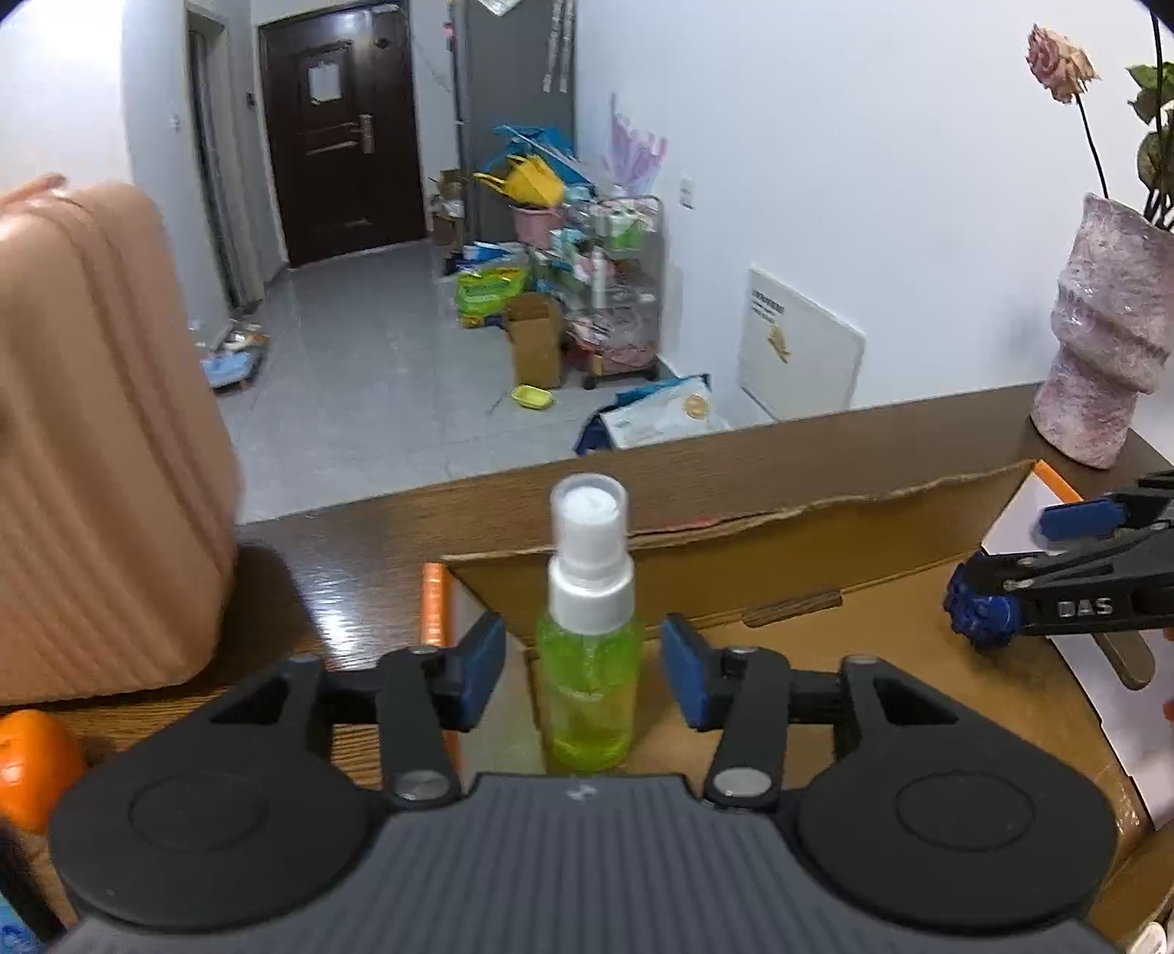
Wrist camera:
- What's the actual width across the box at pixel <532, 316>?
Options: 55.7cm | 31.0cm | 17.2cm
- 17.2cm
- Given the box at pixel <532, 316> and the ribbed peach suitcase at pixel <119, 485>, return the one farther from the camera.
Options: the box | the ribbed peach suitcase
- the box
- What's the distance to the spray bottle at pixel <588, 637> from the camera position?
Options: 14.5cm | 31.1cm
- 14.5cm
